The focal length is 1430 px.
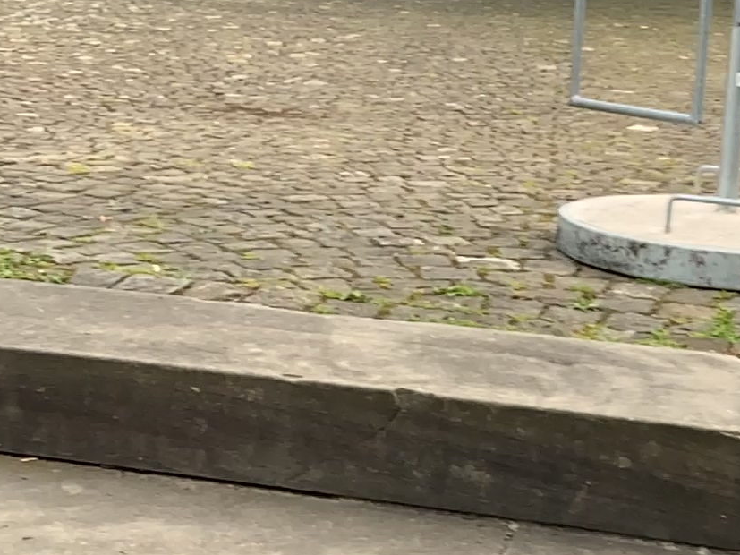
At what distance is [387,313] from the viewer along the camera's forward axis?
87.7 inches

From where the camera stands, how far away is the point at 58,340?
6.35ft

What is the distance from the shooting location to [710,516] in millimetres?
1673

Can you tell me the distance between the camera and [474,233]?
2958 mm

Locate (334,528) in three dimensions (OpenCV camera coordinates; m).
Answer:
(-0.04, 0.30, 1.73)

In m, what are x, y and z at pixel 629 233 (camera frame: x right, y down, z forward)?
(0.46, -0.08, 2.54)

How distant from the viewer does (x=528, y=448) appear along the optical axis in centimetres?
173

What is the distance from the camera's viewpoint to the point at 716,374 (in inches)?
72.9

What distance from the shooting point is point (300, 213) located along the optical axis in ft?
10.2

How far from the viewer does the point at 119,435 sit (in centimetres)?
186

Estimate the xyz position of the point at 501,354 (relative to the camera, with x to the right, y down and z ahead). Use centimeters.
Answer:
(18, 10, 197)

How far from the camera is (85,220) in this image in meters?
2.92
